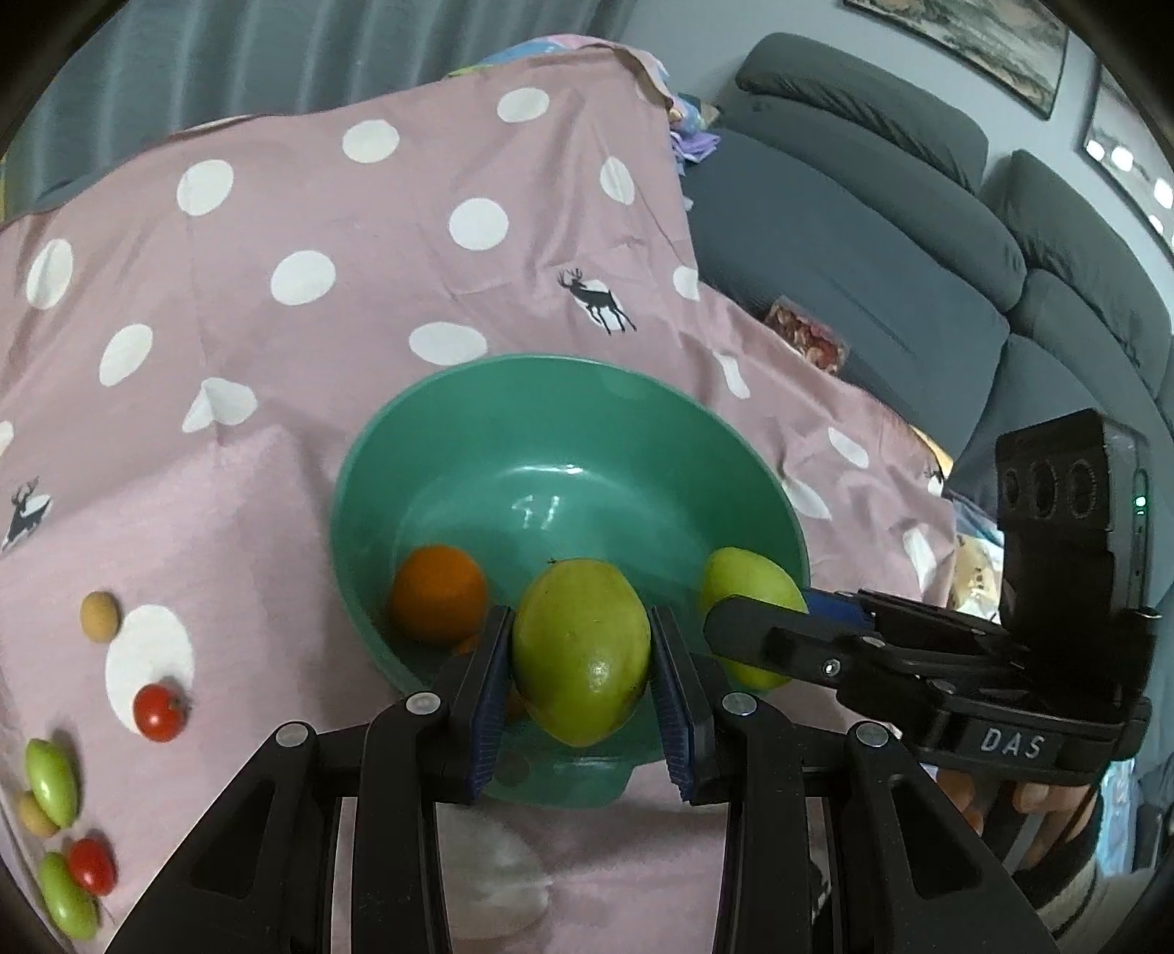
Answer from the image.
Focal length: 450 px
<question>If the two were slid sideways, each keeping its distance from the camera, until they overlapped in the picture, which of the orange at pixel (436, 593) or the green mango would be on top?</question>
<answer>the green mango</answer>
<question>With focus locked on the orange at pixel (436, 593), does the green mango sit in front of the focus or behind the focus?</question>
<answer>in front of the focus</answer>
